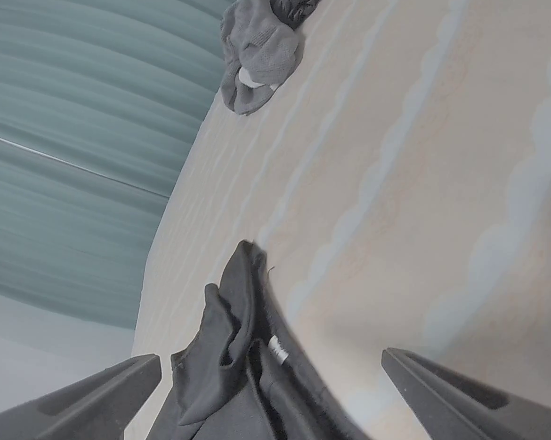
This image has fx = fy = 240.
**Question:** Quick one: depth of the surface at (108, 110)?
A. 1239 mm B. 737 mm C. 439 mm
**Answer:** A. 1239 mm

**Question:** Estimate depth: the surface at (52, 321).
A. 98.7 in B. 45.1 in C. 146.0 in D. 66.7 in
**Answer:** D. 66.7 in

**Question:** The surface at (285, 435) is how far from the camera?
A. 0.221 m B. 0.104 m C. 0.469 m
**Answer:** B. 0.104 m

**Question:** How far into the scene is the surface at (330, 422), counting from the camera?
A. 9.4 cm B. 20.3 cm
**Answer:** A. 9.4 cm

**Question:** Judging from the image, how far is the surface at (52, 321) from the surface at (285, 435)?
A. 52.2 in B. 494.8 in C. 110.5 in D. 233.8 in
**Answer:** C. 110.5 in

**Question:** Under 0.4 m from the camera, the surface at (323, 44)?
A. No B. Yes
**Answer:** B. Yes

